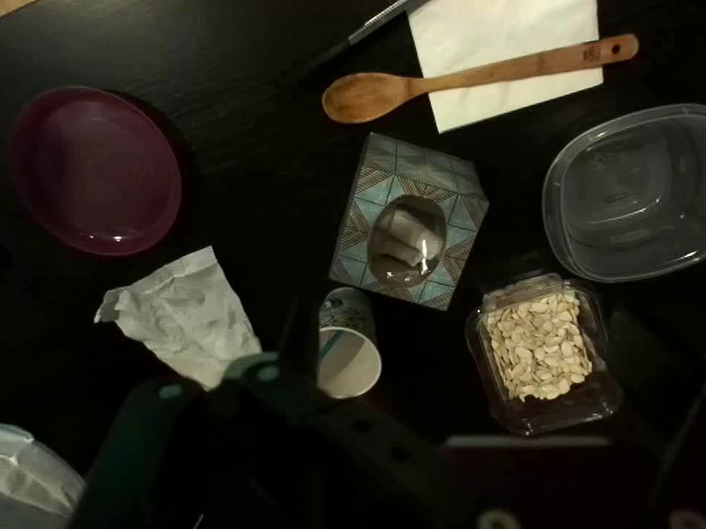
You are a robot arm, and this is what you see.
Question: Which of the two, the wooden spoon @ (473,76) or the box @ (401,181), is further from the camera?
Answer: the wooden spoon

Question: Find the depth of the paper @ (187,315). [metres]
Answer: 0.663 m

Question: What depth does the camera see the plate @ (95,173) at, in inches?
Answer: 23.7 in

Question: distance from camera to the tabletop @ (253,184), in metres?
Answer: 0.595 m

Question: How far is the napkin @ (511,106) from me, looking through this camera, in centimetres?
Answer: 53.8 cm

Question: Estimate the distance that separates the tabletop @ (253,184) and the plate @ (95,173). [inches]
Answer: 6.9 in

